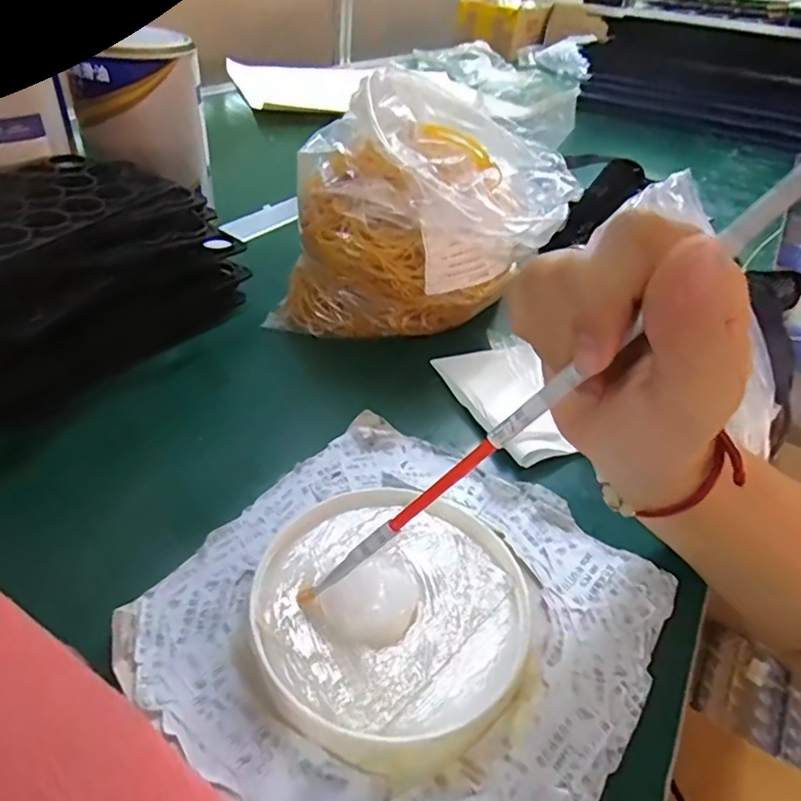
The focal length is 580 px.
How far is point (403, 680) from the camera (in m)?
0.242
